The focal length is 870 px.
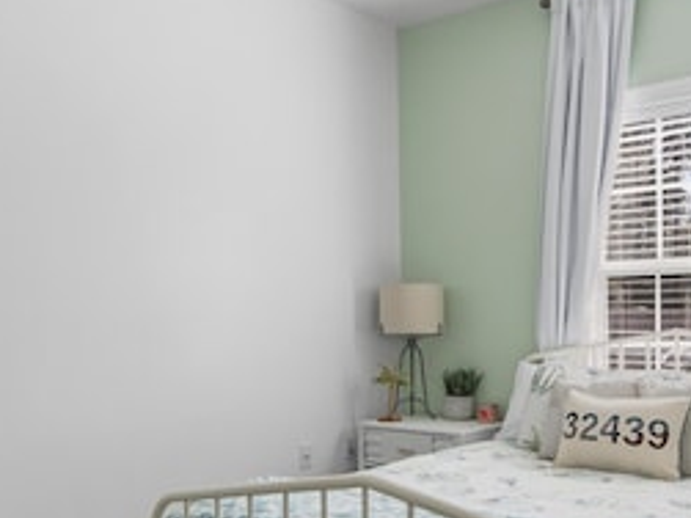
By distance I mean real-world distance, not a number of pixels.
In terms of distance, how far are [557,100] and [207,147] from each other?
1582mm

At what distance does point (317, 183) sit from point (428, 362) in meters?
1.10

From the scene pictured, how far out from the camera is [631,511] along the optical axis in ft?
7.74

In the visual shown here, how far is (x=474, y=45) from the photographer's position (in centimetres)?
442

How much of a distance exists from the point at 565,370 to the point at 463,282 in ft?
3.43

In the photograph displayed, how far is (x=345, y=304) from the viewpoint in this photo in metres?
4.43

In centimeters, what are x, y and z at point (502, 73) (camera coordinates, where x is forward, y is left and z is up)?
(429, -79, 92)

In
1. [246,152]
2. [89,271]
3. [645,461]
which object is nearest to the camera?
[645,461]

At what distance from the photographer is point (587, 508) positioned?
7.90 feet

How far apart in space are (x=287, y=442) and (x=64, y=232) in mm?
1455

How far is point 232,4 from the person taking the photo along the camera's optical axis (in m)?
3.95

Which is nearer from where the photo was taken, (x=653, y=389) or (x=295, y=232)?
(x=653, y=389)

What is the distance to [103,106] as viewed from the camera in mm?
3431

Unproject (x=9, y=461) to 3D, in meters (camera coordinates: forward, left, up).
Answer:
(3.09, 1.14, -0.70)

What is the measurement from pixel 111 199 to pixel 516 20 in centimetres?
213

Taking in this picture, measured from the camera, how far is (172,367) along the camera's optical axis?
3623 millimetres

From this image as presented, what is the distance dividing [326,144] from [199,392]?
141cm

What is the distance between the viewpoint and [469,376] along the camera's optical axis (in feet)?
13.8

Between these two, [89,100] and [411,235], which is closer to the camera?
[89,100]

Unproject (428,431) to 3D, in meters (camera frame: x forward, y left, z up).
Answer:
(3.96, -0.39, -0.79)

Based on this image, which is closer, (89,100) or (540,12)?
(89,100)

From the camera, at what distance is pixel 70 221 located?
10.9ft

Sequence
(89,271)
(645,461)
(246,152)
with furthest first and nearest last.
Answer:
1. (246,152)
2. (89,271)
3. (645,461)
